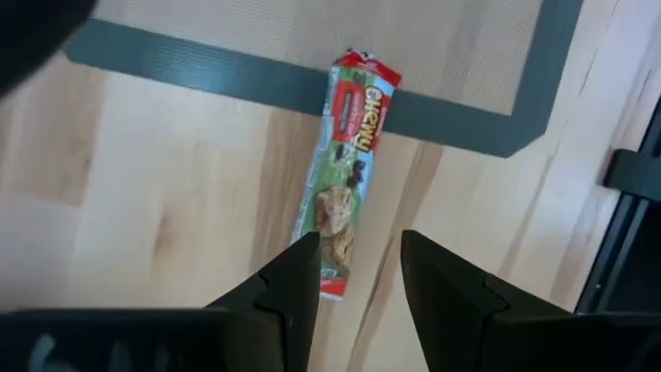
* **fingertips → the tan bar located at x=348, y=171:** 9 cm
